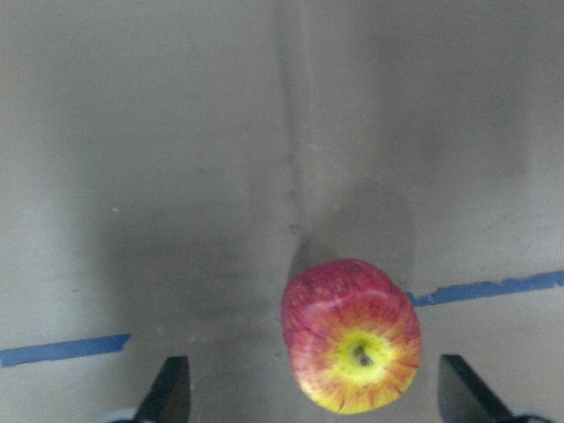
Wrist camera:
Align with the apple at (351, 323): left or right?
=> right
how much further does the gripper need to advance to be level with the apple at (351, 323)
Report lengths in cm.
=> 2.2 cm
